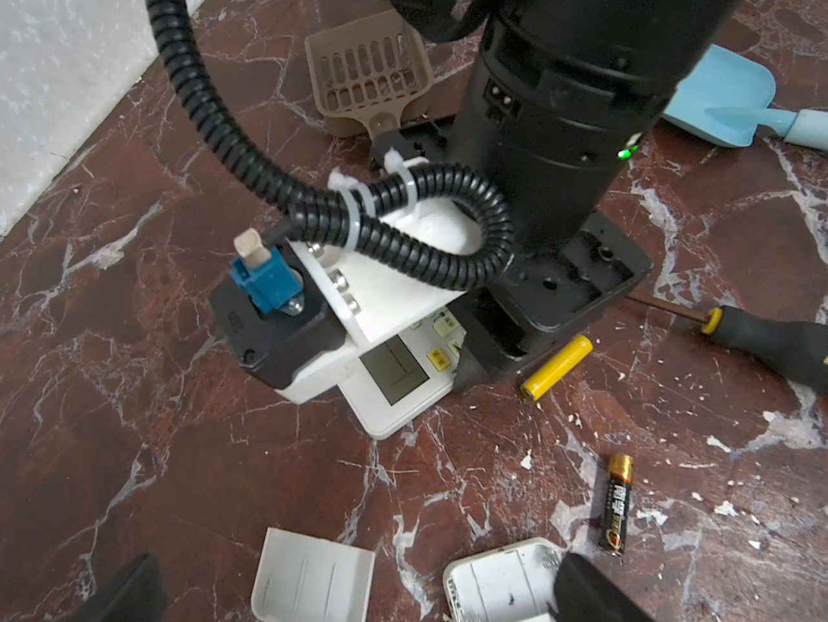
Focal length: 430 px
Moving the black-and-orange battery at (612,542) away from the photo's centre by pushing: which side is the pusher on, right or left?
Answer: left
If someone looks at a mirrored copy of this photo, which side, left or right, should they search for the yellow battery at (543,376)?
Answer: left
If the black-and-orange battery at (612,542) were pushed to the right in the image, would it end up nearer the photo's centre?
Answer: no
